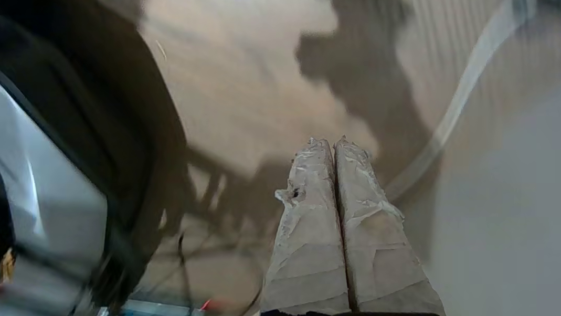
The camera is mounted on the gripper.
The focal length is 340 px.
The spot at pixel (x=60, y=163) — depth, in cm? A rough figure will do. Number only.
38

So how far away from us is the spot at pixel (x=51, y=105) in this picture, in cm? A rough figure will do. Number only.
36

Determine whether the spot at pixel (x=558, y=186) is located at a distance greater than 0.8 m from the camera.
no

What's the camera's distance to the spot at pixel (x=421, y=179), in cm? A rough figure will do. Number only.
61

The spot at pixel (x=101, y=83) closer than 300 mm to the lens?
no

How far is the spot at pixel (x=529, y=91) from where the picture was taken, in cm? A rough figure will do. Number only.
50

